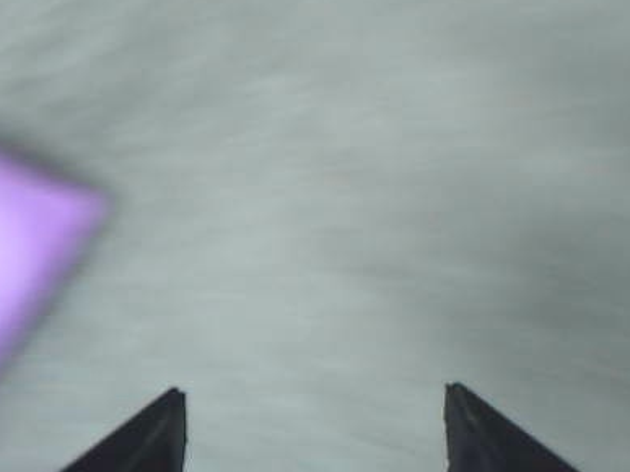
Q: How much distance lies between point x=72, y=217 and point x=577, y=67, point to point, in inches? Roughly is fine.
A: approx 9 in
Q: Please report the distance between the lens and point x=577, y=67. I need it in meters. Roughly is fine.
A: Depth: 0.31 m.
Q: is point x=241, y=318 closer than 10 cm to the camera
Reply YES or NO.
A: NO
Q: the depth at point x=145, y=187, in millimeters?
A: Approximately 344 mm.
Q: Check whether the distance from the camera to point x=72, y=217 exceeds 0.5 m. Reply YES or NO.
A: NO
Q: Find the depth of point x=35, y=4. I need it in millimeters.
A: It's about 394 mm away.
